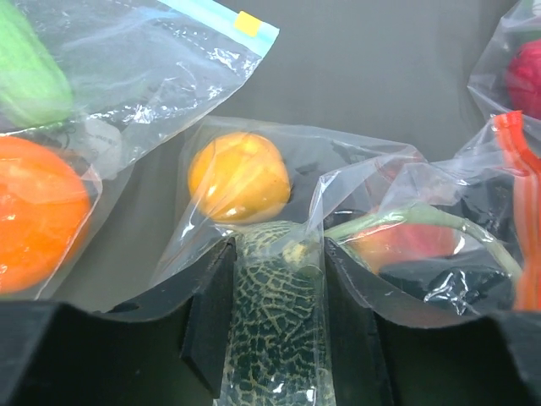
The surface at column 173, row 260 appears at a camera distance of 9.6 in.
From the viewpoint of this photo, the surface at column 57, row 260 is 6.6 in away.
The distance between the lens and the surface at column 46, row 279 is 6.8 in.
